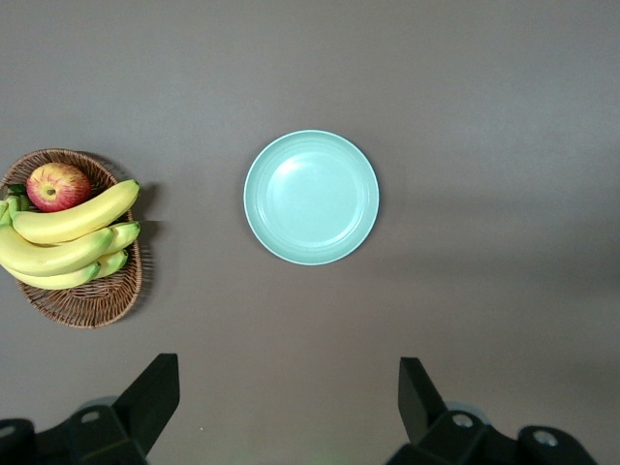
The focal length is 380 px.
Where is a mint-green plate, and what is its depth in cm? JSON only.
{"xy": [311, 193], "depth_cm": 56.9}
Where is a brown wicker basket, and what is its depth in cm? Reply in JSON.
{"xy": [100, 302], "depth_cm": 60.3}
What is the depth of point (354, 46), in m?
0.53
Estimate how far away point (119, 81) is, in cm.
54.7
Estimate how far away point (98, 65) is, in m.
0.54
